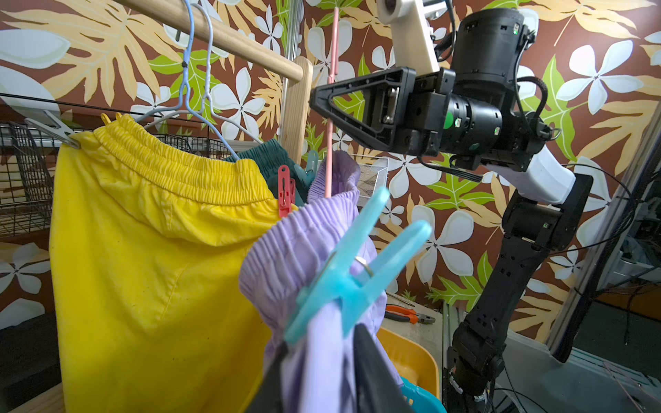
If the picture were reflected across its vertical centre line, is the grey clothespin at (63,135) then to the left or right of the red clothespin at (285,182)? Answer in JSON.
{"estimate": "right"}
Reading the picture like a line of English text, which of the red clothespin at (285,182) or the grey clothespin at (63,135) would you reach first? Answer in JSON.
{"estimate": "the grey clothespin"}
